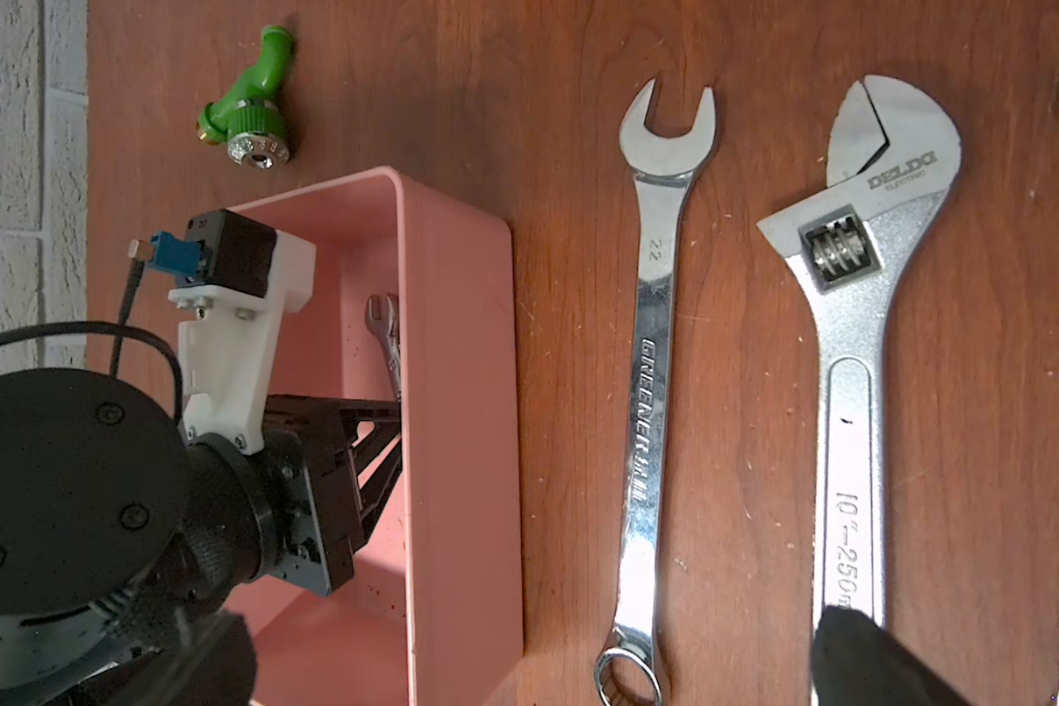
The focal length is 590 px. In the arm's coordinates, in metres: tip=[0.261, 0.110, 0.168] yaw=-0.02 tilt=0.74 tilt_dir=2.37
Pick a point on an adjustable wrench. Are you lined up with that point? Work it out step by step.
Adjustable wrench: at (847, 236)
Going straight down, the gripper lands at: (778, 463)
Gap right in the picture ≈ 0.025 m
Gap up in the picture ≈ 0.079 m
Picture right, in the arm's axes = (cos(yaw), sin(yaw)) = (cos(-0.02), sin(-0.02)) = (1.000, -0.020)
Picture up, in the arm's axes = (-sin(yaw), cos(yaw)) = (0.020, 1.000)
Move = gap right * picture right + gap up * picture up = 0.025 * (1.000, -0.020) + 0.079 * (0.020, 1.000) = (0.027, 0.079) m
Target = tip + move = (0.261, 0.110) + (0.027, 0.079) = (0.288, 0.189) m
Length of the move = sqrt(0.027^2 + 0.079^2) = 0.083 m
Lined up (within 0.02 m)? 0.083 >= 0.02, so no
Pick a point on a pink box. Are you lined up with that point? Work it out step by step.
Pink box: at (385, 659)
Going straight down, the gripper lands at: (778, 463)
Gap right in the picture ≈ -0.193 m
Gap up in the picture ≈ -0.117 m
Picture right, in the arm's axes = (cos(yaw), sin(yaw)) = (cos(-0.02), sin(-0.02)) = (1.000, -0.020)
Picture up, in the arm's axes = (-sin(yaw), cos(yaw)) = (0.020, 1.000)
Move = gap right * picture right + gap up * picture up = -0.193 * (1.000, -0.020) + (-0.117) * (0.020, 1.000) = (-0.195, -0.113) m
Target = tip + move = (0.261, 0.110) + (-0.195, -0.113) = (0.066, -0.003) m
Length of the move = sqrt((-0.195)^2 + (-0.113)^2) = 0.225 m
Lined up (within 0.02 m)? 0.225 >= 0.02, so no
